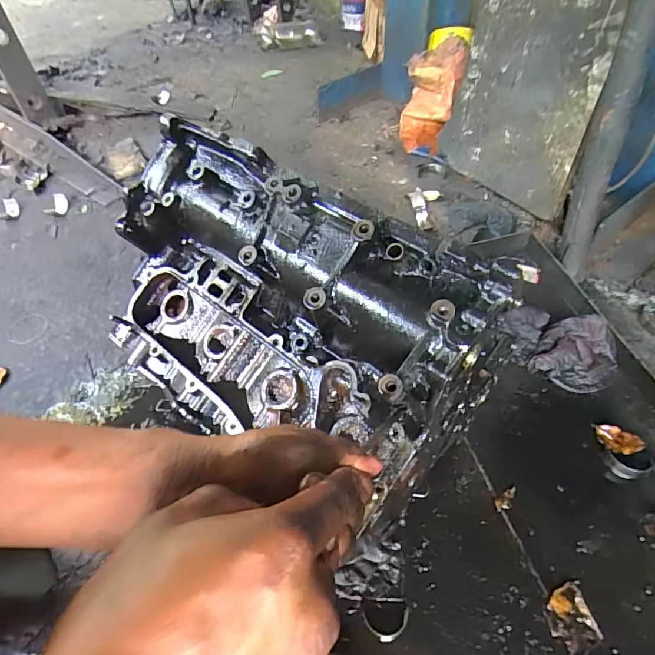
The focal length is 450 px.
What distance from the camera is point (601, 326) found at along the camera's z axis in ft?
2.62

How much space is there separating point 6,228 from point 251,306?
1.04 metres

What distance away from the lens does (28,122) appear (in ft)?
4.95

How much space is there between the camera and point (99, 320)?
0.95 meters

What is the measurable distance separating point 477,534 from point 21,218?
1353 millimetres

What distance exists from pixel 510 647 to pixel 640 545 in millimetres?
234

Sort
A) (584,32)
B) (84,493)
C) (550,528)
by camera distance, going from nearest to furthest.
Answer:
(84,493) → (550,528) → (584,32)

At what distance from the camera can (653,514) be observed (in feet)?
2.09

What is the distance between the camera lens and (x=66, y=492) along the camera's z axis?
0.21 m

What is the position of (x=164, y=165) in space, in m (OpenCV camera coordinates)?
(-0.215, -0.215, 0.591)

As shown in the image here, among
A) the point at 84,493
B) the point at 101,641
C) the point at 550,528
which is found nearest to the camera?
the point at 101,641

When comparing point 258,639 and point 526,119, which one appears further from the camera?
point 526,119

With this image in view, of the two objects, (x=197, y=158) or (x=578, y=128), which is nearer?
(x=197, y=158)

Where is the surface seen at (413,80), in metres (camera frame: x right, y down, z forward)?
(0.248, -0.716, 1.294)

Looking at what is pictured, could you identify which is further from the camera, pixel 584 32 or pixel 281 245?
pixel 584 32

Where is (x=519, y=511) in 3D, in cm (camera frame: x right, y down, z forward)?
(27.9, 26.7, 64.7)

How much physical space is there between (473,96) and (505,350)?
85.0cm

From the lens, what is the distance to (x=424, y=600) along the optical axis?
583 mm

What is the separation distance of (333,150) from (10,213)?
932 mm

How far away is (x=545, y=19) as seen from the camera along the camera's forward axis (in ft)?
2.85

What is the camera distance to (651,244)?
98.6cm

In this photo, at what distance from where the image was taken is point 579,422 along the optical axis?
0.73m

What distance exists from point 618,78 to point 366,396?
0.66 meters
